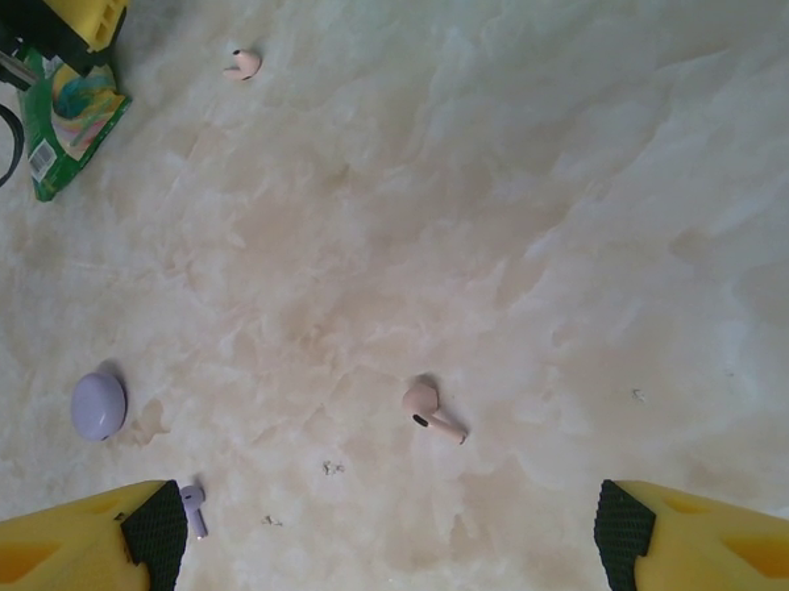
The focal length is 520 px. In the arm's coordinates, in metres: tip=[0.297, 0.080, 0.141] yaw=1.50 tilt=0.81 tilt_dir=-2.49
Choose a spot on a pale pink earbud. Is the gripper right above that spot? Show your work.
Pale pink earbud: at (422, 398)
Going straight down, the gripper lands at: (581, 434)
Error right in the picture: about -0.066 m
Error up in the picture: about 0.013 m
Picture right, in the arm's axes = (cos(yaw), sin(yaw)) = (cos(1.50), sin(1.50)) = (0.071, 0.997)
Picture up, in the arm's axes = (-sin(yaw), cos(yaw)) = (-0.997, 0.071)
Move = error right * picture right + error up * picture up = -0.066 * (0.071, 0.997) + 0.013 * (-0.997, 0.071) = (-0.018, -0.065) m
Target = tip + move = (0.297, 0.080) + (-0.018, -0.065) = (0.279, 0.015) m
Length of the move = sqrt((-0.018)^2 + (-0.065)^2) = 0.067 m
Lined up (within 0.02 m)? 0.067 >= 0.02, so no
